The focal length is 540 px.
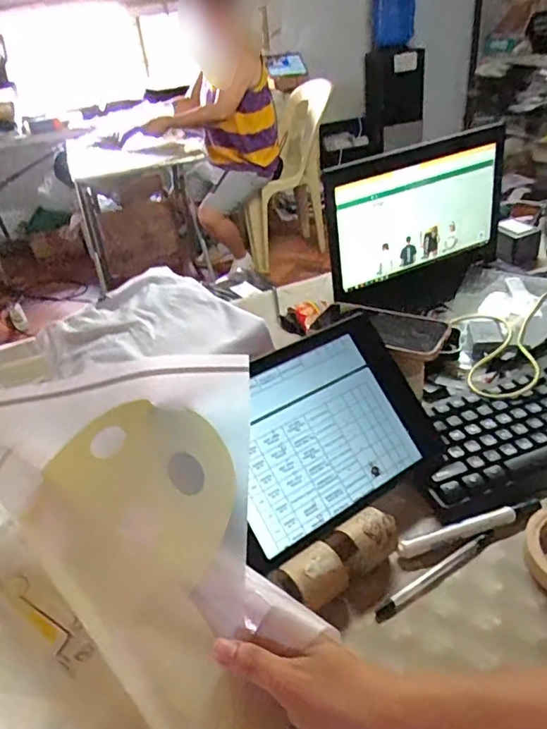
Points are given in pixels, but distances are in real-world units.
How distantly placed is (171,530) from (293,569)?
0.350ft

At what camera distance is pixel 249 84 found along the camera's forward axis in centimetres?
228.4

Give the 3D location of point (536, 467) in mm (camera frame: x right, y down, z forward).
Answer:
(258, 101, 534)

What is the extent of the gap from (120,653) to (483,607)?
11.14 inches

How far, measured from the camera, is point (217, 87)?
2.319m

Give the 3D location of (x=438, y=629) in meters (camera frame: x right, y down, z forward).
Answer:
(0.129, 0.207, 0.426)

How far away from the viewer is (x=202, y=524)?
1.287 feet

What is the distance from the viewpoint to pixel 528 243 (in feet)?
3.033

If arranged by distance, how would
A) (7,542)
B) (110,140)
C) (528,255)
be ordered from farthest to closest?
(110,140), (528,255), (7,542)

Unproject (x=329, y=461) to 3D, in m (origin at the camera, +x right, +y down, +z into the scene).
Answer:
(0.051, 0.088, 0.495)

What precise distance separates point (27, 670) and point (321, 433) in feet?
0.978

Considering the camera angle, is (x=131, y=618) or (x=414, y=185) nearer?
(x=131, y=618)

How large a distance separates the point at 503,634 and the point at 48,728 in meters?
0.340

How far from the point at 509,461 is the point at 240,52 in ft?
6.541

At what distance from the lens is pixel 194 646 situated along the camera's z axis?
1.170 feet

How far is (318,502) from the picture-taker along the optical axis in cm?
47.6

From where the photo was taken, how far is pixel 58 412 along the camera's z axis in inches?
19.32

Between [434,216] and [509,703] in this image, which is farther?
[434,216]

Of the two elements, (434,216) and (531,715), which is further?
(434,216)

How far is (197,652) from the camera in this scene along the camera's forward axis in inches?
13.95

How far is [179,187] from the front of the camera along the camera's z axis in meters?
2.740

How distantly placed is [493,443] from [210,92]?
2344mm

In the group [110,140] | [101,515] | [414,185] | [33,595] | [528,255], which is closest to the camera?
[101,515]
